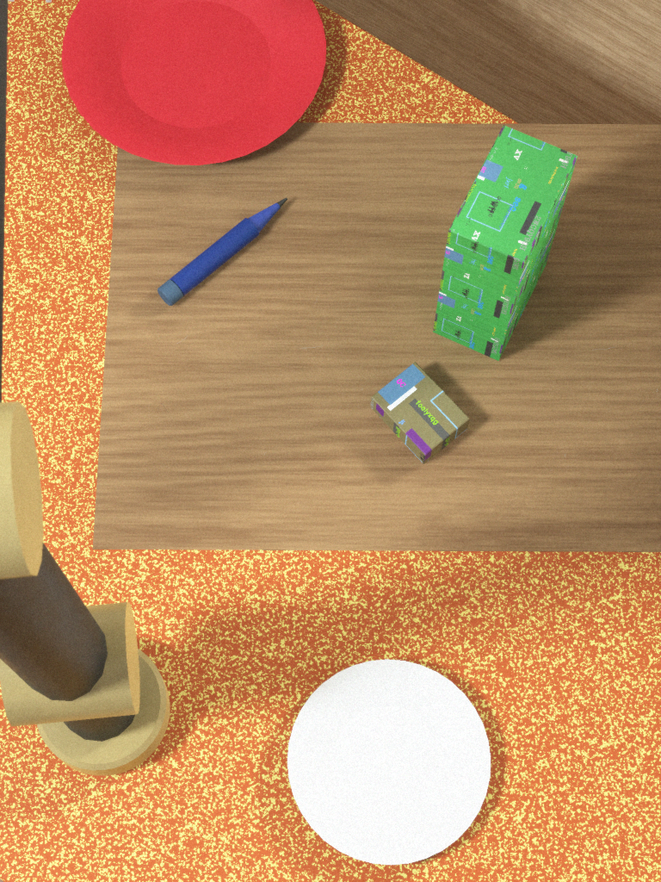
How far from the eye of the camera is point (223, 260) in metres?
1.27

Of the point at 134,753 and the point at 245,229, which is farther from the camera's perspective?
the point at 245,229

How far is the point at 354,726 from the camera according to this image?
3.736ft

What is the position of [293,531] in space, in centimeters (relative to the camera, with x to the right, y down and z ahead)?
(-2.9, 7.2, 119.6)

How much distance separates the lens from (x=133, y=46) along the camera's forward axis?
1.35 meters

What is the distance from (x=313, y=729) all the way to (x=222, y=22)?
638mm

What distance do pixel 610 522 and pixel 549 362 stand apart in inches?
5.67

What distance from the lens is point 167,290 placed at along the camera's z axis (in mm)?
1250

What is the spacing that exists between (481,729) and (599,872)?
132 mm

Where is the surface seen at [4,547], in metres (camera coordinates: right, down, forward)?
(-0.131, 0.043, 0.610)

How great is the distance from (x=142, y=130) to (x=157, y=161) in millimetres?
43

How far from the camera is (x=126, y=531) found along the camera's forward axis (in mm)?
1196

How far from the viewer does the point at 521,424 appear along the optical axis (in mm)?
1229

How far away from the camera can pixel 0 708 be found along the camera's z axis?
3.763ft

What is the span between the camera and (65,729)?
1107 mm

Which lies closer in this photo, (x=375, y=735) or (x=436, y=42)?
(x=375, y=735)

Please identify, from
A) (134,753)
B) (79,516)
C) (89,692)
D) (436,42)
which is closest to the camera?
(89,692)

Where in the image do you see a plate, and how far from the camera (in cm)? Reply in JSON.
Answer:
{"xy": [193, 73], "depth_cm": 134.2}
